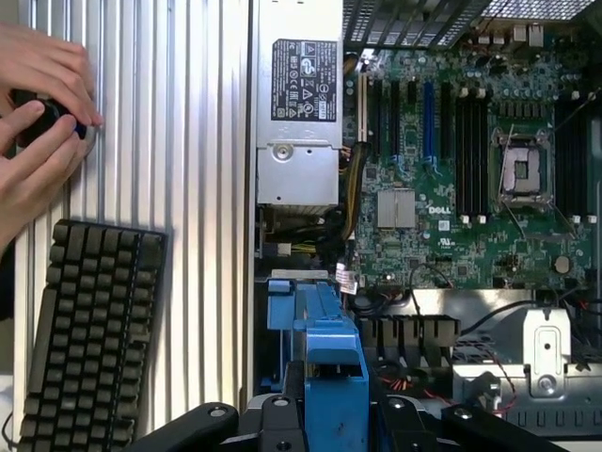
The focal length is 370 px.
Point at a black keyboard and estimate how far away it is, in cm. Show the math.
Location: (89, 339)
Endpoints: (36, 333), (148, 352)
Size in the image = √((148 − 36)² + (352 − 333)²) = 114 px
Real size ≈ 12.0 cm
Depth = focal length × real size ÷ size in the image = 370 × 12.0 ÷ 114 = 38.9 cm
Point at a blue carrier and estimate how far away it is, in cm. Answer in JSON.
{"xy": [329, 363], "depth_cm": 12.1}
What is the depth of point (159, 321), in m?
0.437
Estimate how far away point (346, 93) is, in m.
0.425
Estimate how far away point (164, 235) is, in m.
0.420
